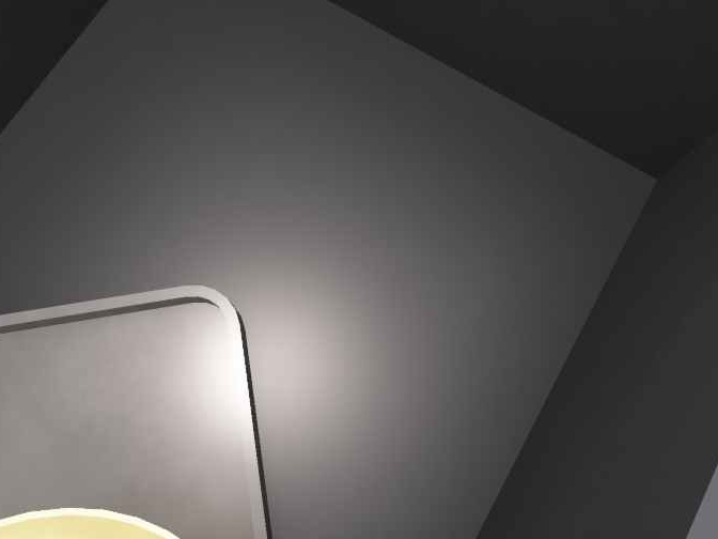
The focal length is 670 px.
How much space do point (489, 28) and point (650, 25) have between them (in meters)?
0.10

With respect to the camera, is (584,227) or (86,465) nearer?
(86,465)

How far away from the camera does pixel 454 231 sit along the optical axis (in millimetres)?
420

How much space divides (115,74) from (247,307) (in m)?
0.18

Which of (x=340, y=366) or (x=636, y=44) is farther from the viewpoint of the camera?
(x=340, y=366)

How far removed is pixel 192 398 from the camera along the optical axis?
0.39 meters

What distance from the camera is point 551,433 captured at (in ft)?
1.13

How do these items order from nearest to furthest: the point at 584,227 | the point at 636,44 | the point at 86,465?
1. the point at 636,44
2. the point at 86,465
3. the point at 584,227

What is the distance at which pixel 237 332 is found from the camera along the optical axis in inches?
15.06

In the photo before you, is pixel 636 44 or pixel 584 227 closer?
pixel 636 44

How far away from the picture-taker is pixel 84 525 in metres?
0.31

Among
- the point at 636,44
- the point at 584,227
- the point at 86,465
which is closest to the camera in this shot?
the point at 636,44

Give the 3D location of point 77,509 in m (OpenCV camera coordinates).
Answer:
(-0.126, 0.107, 0.305)

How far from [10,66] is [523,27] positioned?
30.3 centimetres

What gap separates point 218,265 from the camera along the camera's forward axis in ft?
1.35

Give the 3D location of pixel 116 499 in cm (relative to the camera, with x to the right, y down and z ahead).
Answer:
(-13.4, 12.8, 37.7)

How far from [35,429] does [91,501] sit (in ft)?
0.17

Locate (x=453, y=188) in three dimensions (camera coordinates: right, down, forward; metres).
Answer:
(0.061, -0.052, 0.427)

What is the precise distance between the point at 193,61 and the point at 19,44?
0.10m

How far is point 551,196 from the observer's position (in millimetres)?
427

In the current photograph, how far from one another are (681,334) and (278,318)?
23.1cm

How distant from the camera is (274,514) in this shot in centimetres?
37.9

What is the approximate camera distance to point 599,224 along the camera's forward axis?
0.42 metres
